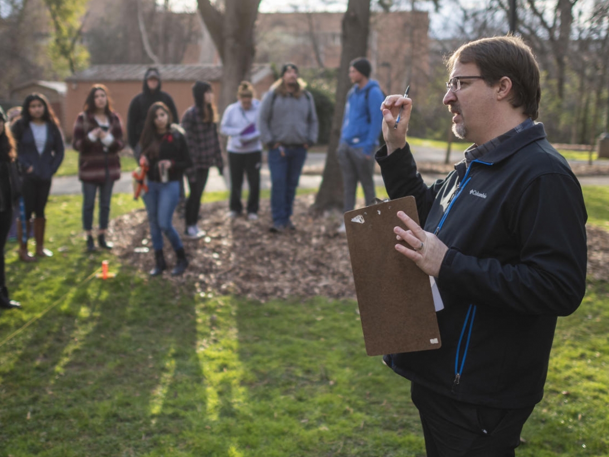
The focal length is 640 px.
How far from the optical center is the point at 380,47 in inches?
1930

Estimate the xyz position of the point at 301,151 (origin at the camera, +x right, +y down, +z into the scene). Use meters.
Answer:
(-0.06, -1.11, 9.25)

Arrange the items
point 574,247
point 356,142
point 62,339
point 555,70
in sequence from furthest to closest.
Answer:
point 555,70 > point 356,142 > point 62,339 > point 574,247

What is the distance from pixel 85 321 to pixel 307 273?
2932 millimetres

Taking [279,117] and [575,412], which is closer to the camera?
[575,412]

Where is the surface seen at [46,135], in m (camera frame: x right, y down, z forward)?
(-3.24, -1.16, 7.78)

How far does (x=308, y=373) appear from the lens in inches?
220

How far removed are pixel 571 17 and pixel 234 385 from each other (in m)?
32.9

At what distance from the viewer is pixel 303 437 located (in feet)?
14.6

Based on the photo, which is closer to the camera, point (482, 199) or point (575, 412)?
point (482, 199)

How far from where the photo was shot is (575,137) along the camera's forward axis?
33.1 m

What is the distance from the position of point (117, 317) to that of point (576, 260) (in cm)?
549

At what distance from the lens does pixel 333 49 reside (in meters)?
59.4

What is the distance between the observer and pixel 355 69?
8.13 meters

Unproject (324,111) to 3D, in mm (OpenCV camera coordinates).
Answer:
(734, -4675, 25711)

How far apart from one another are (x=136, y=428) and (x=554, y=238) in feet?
11.3

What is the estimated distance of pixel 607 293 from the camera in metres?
7.99

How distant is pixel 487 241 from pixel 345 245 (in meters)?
6.91

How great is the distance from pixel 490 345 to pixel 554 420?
3093 millimetres

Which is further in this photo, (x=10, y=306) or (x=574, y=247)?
(x=10, y=306)

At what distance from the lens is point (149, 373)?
5433 millimetres

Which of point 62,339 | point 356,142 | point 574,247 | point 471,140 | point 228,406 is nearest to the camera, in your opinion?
point 574,247

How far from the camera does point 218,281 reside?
7905mm
